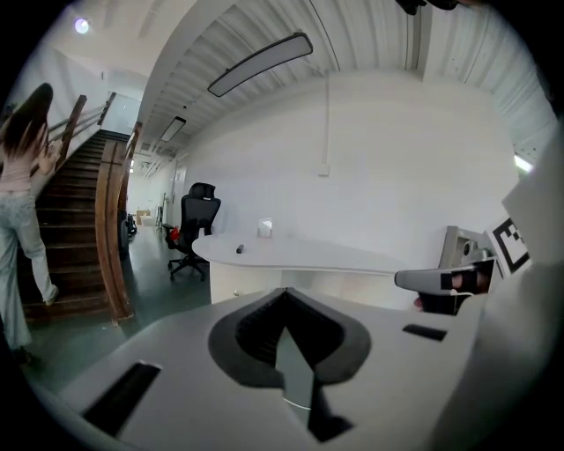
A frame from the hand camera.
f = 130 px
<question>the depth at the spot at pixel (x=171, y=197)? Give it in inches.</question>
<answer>around 110.5 inches</answer>
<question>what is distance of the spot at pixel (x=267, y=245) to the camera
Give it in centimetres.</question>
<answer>around 70.4 centimetres</answer>
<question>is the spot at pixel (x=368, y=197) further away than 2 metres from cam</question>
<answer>no</answer>
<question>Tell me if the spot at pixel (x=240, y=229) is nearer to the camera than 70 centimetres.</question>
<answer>no</answer>
